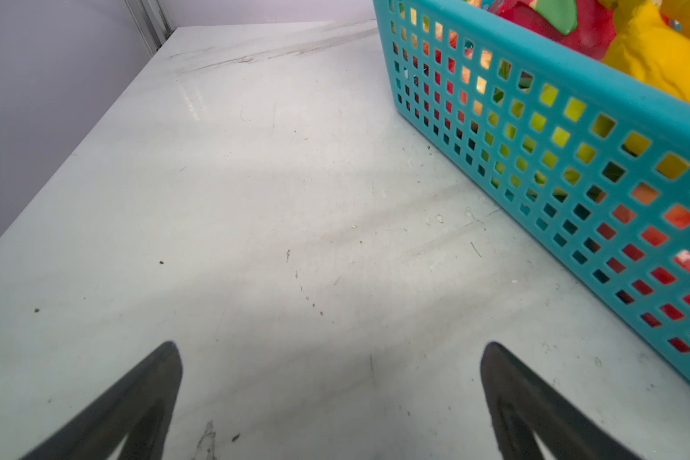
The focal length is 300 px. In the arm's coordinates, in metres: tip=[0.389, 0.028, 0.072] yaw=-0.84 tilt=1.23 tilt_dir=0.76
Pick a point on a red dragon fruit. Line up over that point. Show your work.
Red dragon fruit: at (560, 12)
Where the gripper would land: (341, 401)
Gap right in the picture ≈ 0.140 m
Gap up in the picture ≈ 0.164 m
Picture right, in the arm's axes = (cos(yaw), sin(yaw)) = (cos(-0.84), sin(-0.84)) = (0.667, -0.745)
Picture up, in the arm's axes = (-sin(yaw), cos(yaw)) = (0.745, 0.667)
Move = gap right × picture right + gap up × picture up = 0.140 × (0.667, -0.745) + 0.164 × (0.745, 0.667) = (0.216, 0.005) m
Target = tip + move = (0.389, 0.028) + (0.216, 0.005) = (0.605, 0.033) m
Distance to move = √(0.216² + 0.005²) = 0.216 m
Lined up before the move (within 0.02 m)? 0.216 ≥ 0.02, so no
